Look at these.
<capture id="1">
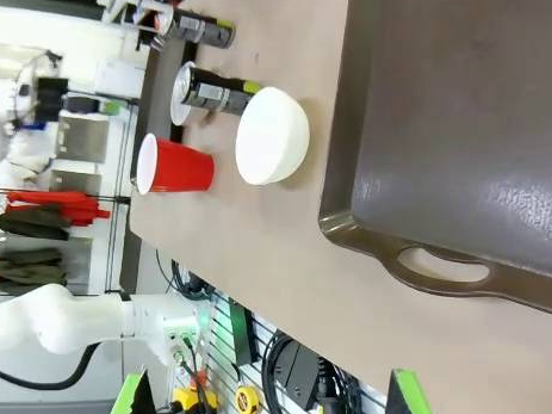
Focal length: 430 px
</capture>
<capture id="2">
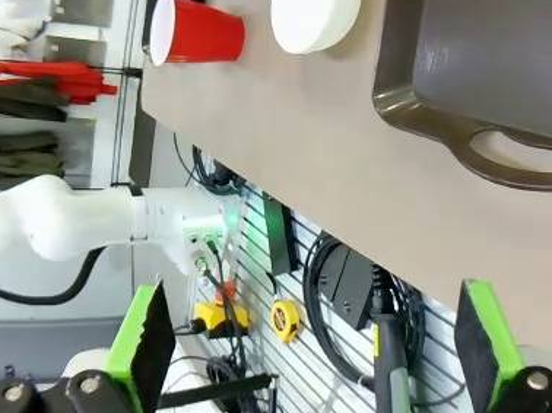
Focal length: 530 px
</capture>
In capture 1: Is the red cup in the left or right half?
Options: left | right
left
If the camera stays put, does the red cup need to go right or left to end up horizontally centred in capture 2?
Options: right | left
right
